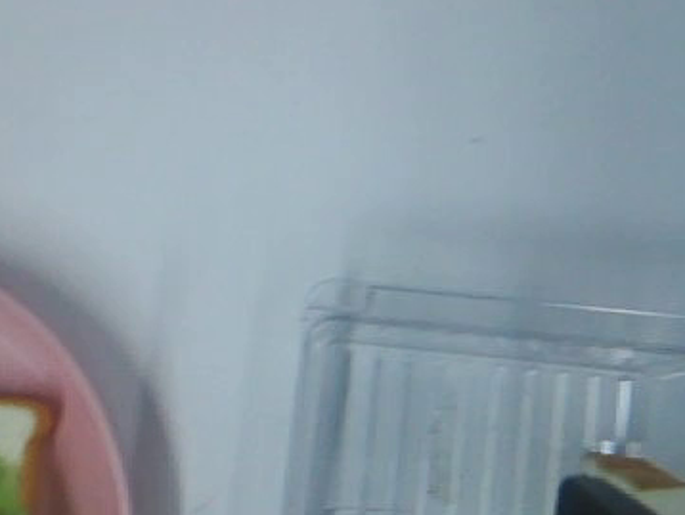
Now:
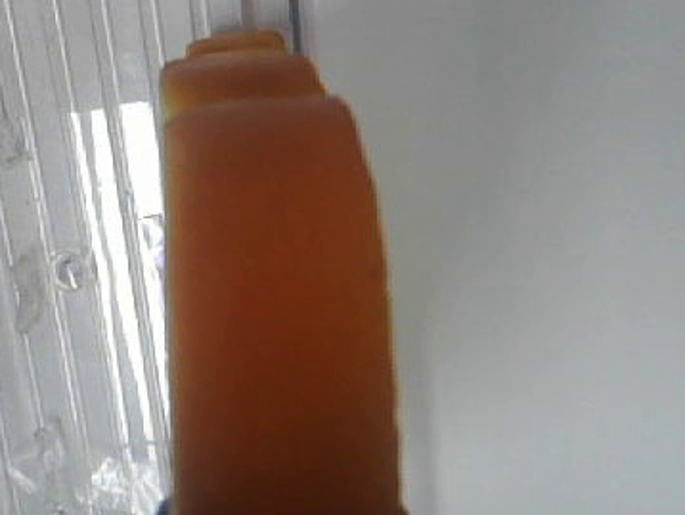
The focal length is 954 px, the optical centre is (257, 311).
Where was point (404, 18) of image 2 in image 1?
out of view
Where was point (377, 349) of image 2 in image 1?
moved
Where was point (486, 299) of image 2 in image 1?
out of view
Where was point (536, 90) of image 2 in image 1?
out of view
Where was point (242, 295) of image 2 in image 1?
out of view
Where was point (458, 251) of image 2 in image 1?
out of view
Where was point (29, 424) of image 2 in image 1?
out of view
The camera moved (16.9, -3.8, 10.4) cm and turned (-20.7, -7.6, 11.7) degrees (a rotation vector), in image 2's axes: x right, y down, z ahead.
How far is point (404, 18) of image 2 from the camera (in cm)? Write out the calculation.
Same point in image 1: out of view, so can't triangulate
Estimated depth ≈ 20.2 cm
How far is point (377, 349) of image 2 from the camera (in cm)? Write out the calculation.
Same point in image 1: it moved, so can't triangulate
Estimated depth ≈ 7.8 cm
